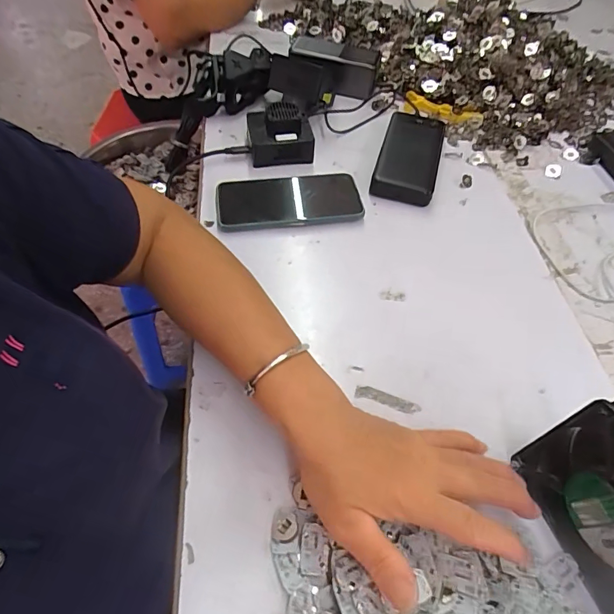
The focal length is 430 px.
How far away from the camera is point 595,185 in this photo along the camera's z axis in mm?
549

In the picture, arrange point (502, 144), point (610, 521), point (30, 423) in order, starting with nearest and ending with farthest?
point (30, 423) → point (610, 521) → point (502, 144)

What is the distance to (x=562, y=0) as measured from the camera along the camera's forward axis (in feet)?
3.02

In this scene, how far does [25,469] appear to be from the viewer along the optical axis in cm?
19.7

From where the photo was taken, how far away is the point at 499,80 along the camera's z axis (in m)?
0.62

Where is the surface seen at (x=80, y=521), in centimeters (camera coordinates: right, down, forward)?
(-11.6, 11.0, 21.9)

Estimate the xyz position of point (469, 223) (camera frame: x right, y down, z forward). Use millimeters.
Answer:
(188, -97, 493)

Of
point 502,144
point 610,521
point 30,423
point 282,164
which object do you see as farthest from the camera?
point 502,144

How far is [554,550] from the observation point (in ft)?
0.98

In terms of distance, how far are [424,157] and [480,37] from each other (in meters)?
0.28

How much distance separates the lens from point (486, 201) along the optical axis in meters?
0.52

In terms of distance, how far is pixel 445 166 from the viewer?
0.55m

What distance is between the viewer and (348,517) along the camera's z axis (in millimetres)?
256

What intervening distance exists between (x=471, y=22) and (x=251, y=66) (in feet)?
1.20

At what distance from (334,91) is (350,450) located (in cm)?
55.0

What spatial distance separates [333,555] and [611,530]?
16.9cm

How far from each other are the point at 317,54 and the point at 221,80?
14.7cm

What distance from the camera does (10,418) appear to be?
0.20m

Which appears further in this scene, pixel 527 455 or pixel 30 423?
pixel 527 455

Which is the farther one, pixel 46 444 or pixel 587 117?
pixel 587 117

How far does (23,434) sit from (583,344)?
0.45 m

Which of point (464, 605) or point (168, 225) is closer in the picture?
point (464, 605)

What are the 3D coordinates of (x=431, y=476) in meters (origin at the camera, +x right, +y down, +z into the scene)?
(0.080, 0.109, 0.275)
